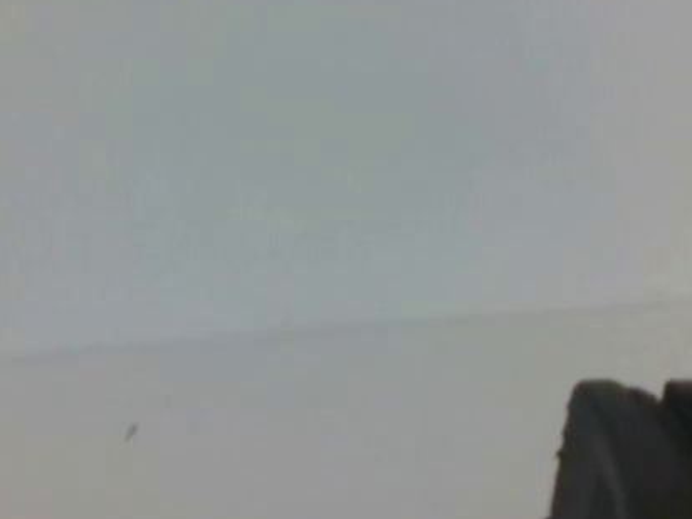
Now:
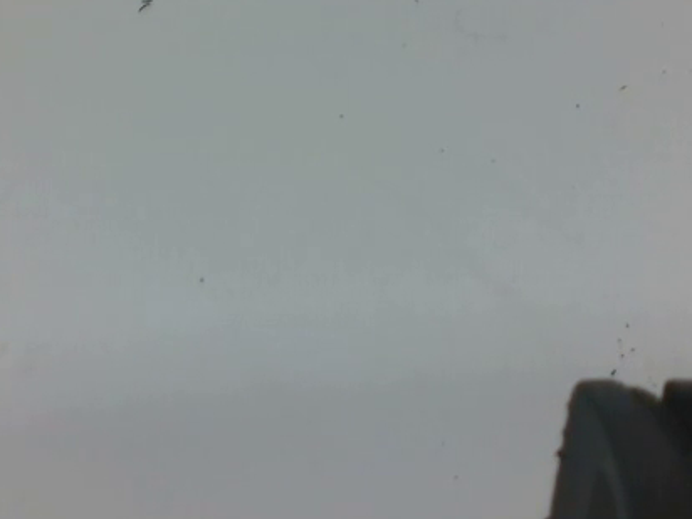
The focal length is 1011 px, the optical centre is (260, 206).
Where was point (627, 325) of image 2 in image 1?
out of view
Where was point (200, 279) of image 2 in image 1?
out of view
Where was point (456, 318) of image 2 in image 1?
out of view
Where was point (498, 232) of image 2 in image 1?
out of view
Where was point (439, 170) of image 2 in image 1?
out of view
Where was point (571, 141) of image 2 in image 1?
out of view
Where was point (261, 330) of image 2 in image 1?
out of view
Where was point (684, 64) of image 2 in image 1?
hidden
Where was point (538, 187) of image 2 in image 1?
out of view
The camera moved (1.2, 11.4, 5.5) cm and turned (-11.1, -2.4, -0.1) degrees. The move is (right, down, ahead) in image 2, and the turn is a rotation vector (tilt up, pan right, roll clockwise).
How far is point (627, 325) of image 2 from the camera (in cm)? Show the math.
In image 1: out of view, so can't triangulate
Depth by eye ≈ 32.4 cm
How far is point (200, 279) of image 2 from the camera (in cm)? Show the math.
In image 1: out of view, so can't triangulate
Depth by eye ≈ 35.8 cm
